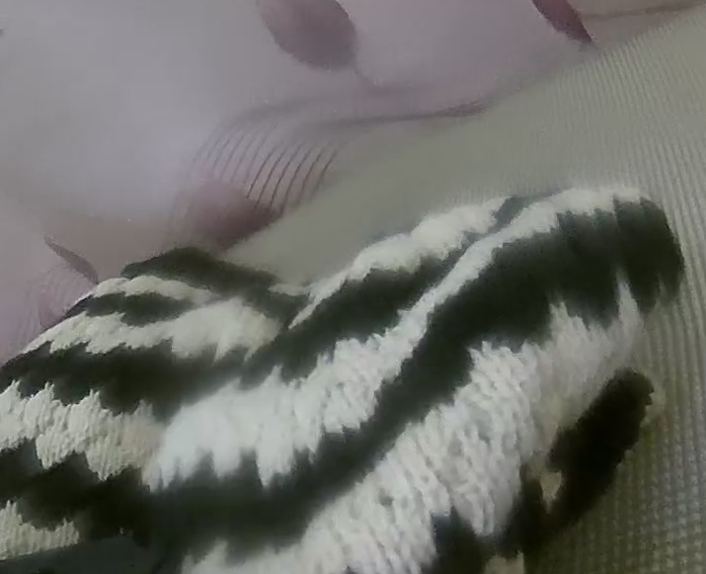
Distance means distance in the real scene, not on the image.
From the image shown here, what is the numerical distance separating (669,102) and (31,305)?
579 millimetres

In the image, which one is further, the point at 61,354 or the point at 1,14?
the point at 1,14

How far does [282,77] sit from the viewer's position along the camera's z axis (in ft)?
1.454

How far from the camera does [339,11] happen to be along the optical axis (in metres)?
0.407

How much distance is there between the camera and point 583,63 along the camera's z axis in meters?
0.373

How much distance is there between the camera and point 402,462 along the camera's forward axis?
84 mm

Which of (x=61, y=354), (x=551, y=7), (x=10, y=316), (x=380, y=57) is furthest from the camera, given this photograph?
(x=10, y=316)

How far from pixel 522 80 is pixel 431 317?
343 mm

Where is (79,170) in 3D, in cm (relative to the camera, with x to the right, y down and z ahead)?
(-19.3, -8.7, 49.6)

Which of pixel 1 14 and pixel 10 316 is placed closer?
pixel 1 14

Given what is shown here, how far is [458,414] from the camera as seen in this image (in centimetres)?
8.6

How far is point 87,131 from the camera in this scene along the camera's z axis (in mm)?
479

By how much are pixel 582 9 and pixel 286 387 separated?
332 millimetres

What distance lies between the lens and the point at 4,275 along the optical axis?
63.0 centimetres

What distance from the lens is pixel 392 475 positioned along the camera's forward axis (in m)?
0.084

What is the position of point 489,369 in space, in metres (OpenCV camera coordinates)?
(0.017, 0.010, 0.089)

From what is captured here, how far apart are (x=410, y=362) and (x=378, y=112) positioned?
370mm

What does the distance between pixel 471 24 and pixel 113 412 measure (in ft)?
1.028

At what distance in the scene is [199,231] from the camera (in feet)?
1.692

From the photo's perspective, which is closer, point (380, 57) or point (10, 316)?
point (380, 57)

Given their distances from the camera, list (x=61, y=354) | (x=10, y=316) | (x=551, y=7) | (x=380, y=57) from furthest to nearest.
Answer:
(x=10, y=316), (x=380, y=57), (x=551, y=7), (x=61, y=354)

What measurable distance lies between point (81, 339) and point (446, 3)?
0.290 metres

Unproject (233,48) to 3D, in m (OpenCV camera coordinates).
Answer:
(-0.072, -0.150, 0.437)
